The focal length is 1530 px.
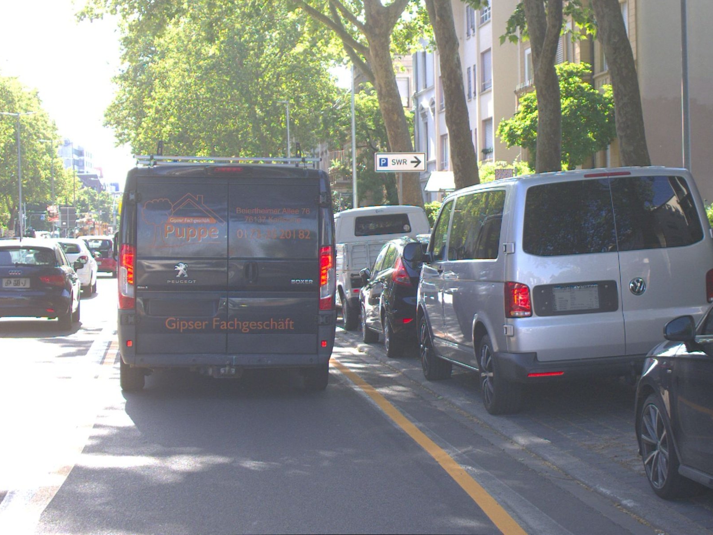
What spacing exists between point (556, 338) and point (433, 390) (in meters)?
3.45

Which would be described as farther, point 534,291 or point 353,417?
point 353,417

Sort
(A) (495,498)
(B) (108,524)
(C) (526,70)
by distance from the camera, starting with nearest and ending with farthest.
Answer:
(B) (108,524) → (A) (495,498) → (C) (526,70)

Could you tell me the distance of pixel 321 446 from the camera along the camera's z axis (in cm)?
1116

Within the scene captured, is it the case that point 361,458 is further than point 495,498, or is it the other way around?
point 361,458

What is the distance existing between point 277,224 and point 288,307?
749 mm

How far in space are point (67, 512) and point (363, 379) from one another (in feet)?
26.1

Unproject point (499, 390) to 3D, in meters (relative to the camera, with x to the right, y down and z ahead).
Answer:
(1.17, 1.00, 12.55)

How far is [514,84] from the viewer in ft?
200

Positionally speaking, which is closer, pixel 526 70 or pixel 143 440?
pixel 143 440

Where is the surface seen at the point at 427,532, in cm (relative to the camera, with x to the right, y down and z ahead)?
(37, 138, 801)

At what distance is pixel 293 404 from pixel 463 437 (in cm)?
258

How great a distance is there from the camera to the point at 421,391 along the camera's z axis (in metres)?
15.0

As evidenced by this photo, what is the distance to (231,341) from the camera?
1371 cm

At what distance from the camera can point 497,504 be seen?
8802mm

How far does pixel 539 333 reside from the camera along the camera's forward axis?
11.8 metres

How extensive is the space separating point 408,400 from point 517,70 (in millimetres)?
47844

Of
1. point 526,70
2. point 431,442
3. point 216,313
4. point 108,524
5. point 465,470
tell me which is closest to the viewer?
point 108,524

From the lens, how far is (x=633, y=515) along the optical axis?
27.6ft

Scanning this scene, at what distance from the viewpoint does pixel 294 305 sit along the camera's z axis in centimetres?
1370

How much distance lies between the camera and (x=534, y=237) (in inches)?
467

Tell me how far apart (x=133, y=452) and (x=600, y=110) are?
36.7m

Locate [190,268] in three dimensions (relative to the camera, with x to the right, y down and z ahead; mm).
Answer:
(-1466, 5, 13498)
